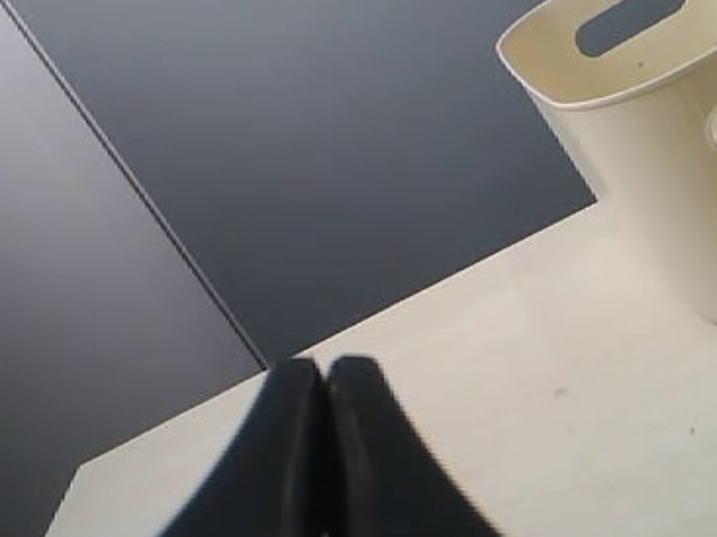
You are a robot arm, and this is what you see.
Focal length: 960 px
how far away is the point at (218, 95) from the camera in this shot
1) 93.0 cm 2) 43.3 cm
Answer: 1)
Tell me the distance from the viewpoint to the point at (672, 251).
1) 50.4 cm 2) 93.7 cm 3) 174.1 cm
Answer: 1)
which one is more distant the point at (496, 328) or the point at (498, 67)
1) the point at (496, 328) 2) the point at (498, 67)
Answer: 2)
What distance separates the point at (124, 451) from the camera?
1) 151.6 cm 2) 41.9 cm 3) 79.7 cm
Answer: 3)
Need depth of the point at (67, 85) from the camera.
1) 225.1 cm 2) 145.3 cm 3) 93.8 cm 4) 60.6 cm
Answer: 3)
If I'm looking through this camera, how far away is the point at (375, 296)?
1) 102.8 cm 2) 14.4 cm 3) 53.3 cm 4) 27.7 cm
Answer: 1)
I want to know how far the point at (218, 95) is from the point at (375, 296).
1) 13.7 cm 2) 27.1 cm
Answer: 2)
